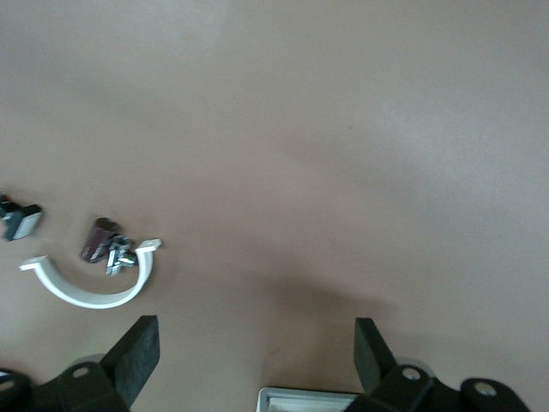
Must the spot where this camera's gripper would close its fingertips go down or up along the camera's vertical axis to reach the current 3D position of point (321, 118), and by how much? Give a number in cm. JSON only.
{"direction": "up", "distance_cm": 17.7}

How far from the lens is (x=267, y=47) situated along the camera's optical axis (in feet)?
1.263

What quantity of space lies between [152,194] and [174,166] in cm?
5.2

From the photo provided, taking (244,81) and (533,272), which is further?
(533,272)

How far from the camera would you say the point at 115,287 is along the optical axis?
1.657ft

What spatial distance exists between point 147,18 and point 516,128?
471 millimetres

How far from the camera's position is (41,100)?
402mm

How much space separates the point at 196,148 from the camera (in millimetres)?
428

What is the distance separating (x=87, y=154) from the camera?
1.405 feet

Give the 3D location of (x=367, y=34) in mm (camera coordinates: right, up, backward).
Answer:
(104, 202, -382)

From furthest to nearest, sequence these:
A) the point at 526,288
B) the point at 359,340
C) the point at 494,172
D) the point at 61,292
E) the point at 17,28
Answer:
the point at 526,288
the point at 61,292
the point at 494,172
the point at 17,28
the point at 359,340

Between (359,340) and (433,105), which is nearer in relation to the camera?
(359,340)

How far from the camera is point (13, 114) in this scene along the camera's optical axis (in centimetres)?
40.8

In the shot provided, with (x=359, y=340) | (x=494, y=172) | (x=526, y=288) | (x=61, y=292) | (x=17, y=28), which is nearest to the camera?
(x=359, y=340)

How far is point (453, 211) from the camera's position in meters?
0.467

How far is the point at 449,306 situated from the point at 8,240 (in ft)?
2.145

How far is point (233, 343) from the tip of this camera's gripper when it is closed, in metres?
0.422

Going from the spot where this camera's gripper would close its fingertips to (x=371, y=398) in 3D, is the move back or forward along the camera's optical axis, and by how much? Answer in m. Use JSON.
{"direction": "back", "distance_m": 0.078}

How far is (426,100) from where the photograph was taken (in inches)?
16.16

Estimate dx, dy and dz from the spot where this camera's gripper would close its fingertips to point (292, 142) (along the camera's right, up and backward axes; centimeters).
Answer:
(2.9, 14.8, -26.3)

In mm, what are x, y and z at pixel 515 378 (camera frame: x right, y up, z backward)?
(426, -303, -591)

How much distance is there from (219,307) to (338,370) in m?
0.241

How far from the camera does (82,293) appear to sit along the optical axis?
50.3 centimetres

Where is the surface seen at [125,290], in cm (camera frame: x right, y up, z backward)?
(-23.3, -12.4, -50.8)

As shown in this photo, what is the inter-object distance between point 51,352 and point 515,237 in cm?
75.6

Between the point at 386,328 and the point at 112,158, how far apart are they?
0.486 meters
